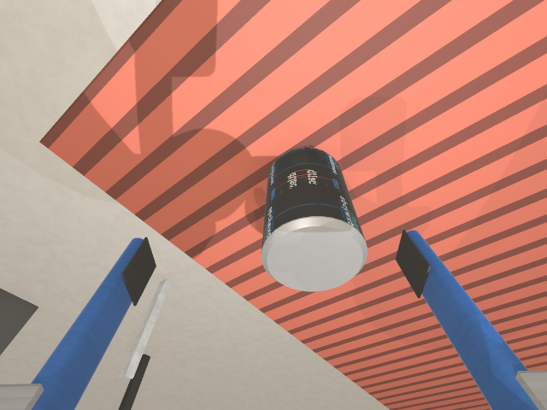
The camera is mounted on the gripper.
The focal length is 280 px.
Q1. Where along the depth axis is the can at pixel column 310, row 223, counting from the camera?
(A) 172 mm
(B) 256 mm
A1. A

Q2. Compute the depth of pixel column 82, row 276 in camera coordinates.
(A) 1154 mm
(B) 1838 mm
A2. B

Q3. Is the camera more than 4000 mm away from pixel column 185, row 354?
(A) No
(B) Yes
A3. A

